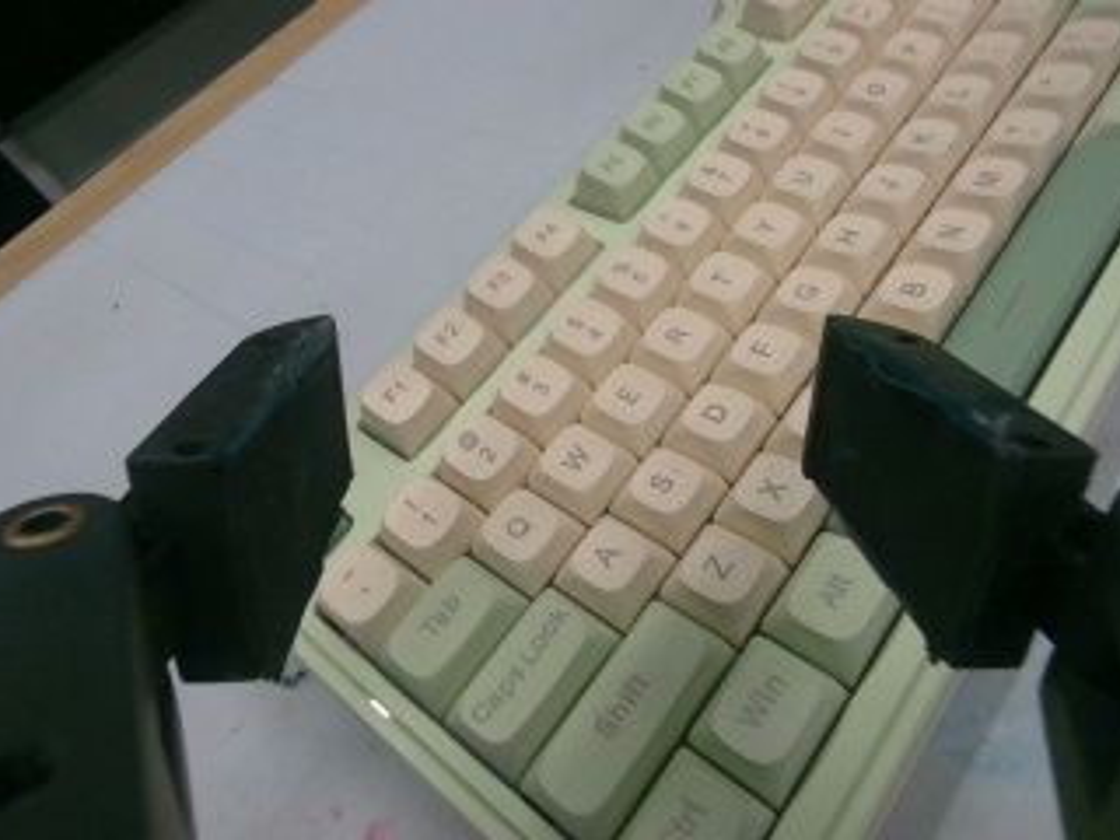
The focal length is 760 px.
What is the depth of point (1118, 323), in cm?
15.3
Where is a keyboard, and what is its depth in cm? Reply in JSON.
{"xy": [607, 628], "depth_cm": 14.1}
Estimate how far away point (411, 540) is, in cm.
15.5
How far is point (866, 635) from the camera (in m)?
0.127
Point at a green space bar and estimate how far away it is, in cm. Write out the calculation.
Location: (1027, 302)
Edges: (1021, 232), (1092, 276)
Apparent size = √((1092 - 1021)² + (276 - 232)²) = 84 px
True size ≈ 1.6 cm
Distance = focal length · true size / apparent size = 760 · 1.6 / 84 = 14.5 cm
